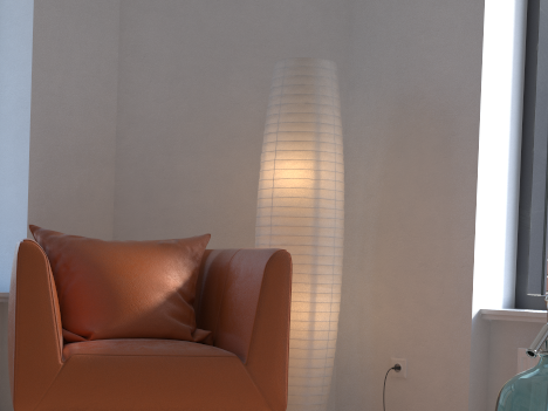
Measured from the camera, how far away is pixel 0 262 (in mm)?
4229

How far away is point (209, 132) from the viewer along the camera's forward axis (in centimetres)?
452

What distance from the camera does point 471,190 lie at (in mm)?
4144

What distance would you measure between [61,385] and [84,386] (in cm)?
7

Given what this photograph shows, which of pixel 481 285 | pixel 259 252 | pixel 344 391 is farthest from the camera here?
pixel 344 391

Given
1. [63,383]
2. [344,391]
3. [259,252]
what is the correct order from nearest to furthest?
[63,383] < [259,252] < [344,391]

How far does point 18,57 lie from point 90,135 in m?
0.43

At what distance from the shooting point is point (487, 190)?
419cm

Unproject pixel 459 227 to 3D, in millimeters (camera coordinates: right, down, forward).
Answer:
(731, 91, 4162)

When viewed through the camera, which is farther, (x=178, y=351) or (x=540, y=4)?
(x=540, y=4)

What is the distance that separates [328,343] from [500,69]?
1295 millimetres

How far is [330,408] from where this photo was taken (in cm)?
449

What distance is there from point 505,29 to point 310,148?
95 centimetres

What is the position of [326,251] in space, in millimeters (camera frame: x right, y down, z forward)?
(200, 177, 4018)

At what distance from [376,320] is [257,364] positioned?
3.99 feet

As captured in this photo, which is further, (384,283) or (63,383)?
(384,283)

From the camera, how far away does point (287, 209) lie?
4008 millimetres

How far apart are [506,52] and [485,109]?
11.4 inches

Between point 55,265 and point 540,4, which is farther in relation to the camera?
point 540,4

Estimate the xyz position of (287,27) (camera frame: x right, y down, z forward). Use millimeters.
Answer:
(55, -762, 4574)

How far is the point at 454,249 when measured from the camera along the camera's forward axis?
4169 mm

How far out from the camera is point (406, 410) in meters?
4.25

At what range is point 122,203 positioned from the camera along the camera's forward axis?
4.48 m
